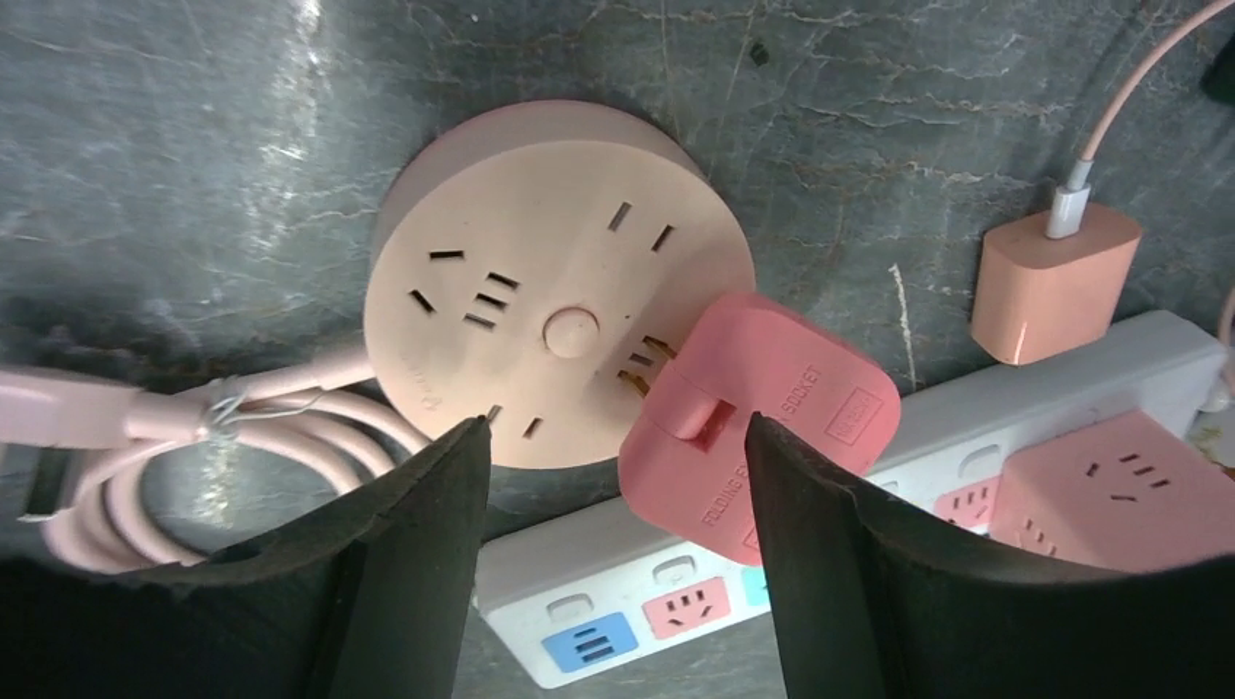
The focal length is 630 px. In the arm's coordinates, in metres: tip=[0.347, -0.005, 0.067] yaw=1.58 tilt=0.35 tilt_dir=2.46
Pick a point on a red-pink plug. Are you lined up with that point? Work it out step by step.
Red-pink plug: pixel (760, 363)
Where the gripper would land: (597, 365)
Offset right in the picture: about 0.035 m
Offset up in the picture: about 0.012 m
Picture right, in the arm's axes = (cos(yaw), sin(yaw)) = (cos(1.58), sin(1.58)) = (-0.009, 1.000)
Picture up, in the arm's axes = (-sin(yaw), cos(yaw)) = (-1.000, -0.009)
Move = offset right * picture right + offset up * picture up = 0.035 * (-0.009, 1.000) + 0.012 * (-1.000, -0.009) = (-0.012, 0.035) m
Goal = tip + move = (0.347, -0.005) + (-0.012, 0.035) = (0.335, 0.030) m
Length of the move = sqrt((-0.012)^2 + 0.035^2) = 0.037 m
Lined up (within 0.02 m)? 0.037 >= 0.02, so no
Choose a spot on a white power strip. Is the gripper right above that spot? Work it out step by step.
White power strip: pixel (602, 590)
Where the gripper would land: (597, 365)
Offset right in the picture: about -0.001 m
Offset up in the picture: about -0.107 m
Picture right, in the arm's axes = (cos(yaw), sin(yaw)) = (cos(1.58), sin(1.58)) = (-0.009, 1.000)
Picture up, in the arm's axes = (-sin(yaw), cos(yaw)) = (-1.000, -0.009)
Move = offset right * picture right + offset up * picture up = -0.001 * (-0.009, 1.000) + (-0.107) * (-1.000, -0.009) = (0.107, 0.000) m
Goal = tip + move = (0.347, -0.005) + (0.107, 0.000) = (0.454, -0.005) m
Length of the move = sqrt(0.107^2 + 0.000^2) = 0.107 m
Lined up (within 0.02 m)? 0.107 >= 0.02, so no
